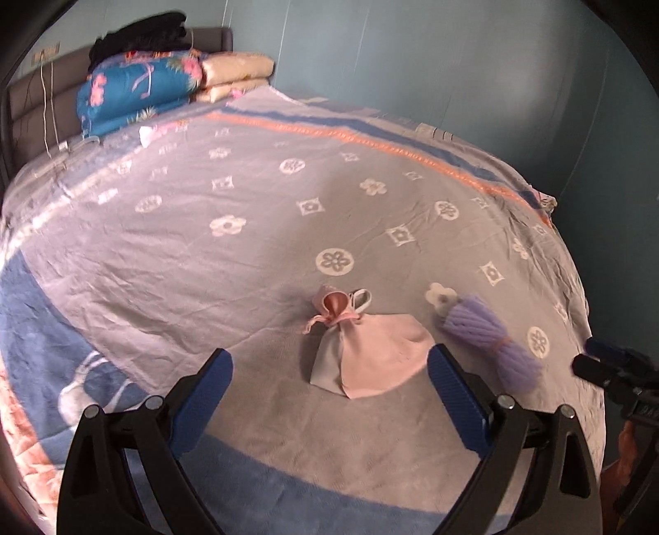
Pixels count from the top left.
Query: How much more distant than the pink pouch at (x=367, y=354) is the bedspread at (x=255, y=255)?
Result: 97 millimeters
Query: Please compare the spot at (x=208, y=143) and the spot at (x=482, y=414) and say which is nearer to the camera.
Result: The spot at (x=482, y=414)
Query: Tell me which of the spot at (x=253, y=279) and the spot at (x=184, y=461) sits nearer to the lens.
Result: The spot at (x=184, y=461)
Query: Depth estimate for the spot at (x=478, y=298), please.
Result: 241 millimeters
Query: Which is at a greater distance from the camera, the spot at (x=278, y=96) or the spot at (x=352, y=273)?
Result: The spot at (x=278, y=96)
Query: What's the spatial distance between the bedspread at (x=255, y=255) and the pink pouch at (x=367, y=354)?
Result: 169 millimeters
